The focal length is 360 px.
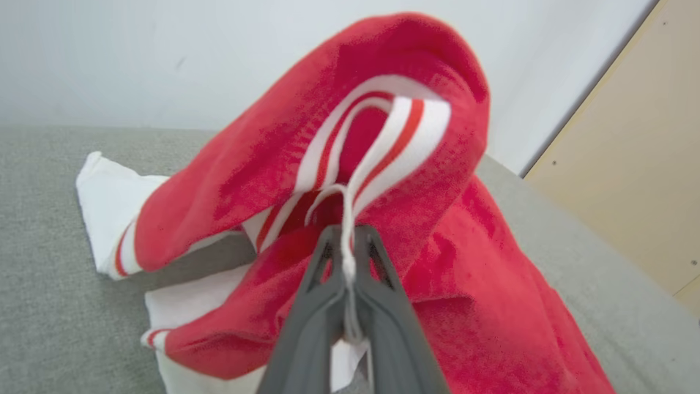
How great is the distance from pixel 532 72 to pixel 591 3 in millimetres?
197

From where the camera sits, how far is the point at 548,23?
80.6cm

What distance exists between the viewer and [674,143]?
3.124 feet

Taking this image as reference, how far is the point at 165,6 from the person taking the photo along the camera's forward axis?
0.379 m

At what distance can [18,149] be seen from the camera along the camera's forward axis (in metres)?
0.205

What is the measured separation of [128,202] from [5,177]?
68 mm

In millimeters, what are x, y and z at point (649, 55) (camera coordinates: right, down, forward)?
(832, -394, 991)

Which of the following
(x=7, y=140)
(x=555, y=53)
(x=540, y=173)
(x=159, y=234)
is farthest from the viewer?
(x=540, y=173)

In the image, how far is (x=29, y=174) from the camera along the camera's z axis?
0.615 feet

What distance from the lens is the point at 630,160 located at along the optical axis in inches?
40.57

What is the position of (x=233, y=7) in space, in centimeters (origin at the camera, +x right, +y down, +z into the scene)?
(-13.6, -22.3, 42.1)

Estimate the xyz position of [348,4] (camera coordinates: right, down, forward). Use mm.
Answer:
(-2, -269, 504)

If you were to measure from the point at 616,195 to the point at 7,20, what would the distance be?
134.2 centimetres

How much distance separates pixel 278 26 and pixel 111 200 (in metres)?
0.363

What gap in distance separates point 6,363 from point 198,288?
7.1cm

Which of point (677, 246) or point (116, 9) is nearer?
point (116, 9)

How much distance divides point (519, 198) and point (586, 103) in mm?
858

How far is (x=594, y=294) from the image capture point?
0.350 metres

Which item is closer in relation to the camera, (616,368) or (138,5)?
(616,368)

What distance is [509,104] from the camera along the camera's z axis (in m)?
0.927

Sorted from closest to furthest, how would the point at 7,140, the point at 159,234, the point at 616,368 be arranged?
the point at 159,234
the point at 7,140
the point at 616,368

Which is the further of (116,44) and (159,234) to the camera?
(116,44)

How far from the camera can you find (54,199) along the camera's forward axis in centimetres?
17.8
